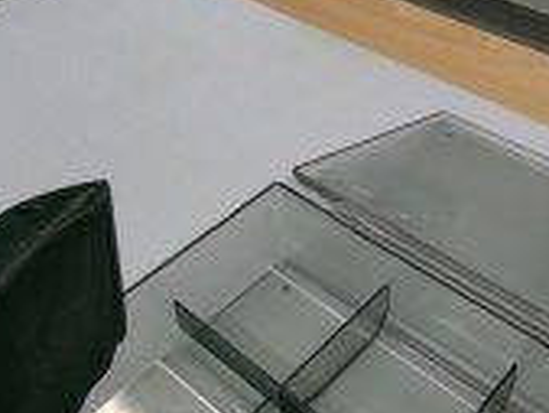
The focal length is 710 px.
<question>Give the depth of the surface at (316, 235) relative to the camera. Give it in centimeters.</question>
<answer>29.9cm</answer>
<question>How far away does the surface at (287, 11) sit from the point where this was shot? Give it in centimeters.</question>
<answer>53.9cm</answer>
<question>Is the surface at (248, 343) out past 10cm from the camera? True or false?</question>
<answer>True</answer>
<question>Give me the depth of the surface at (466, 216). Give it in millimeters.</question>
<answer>323mm</answer>
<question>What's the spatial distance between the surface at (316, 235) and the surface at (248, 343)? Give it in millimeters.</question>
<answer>51mm</answer>
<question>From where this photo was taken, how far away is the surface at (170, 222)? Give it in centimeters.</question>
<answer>35.6cm</answer>
